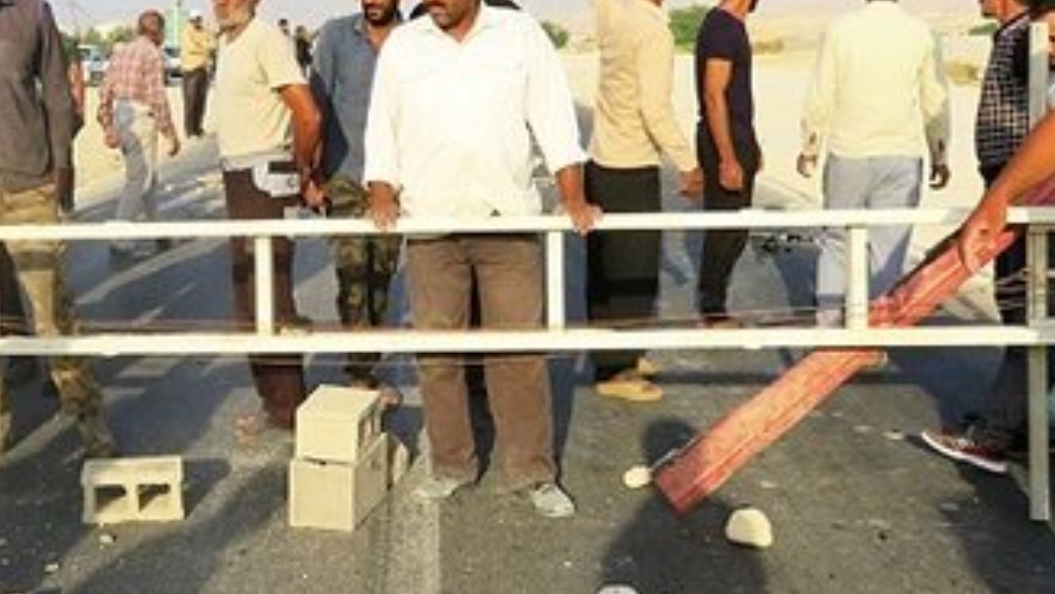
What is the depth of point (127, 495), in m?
5.457
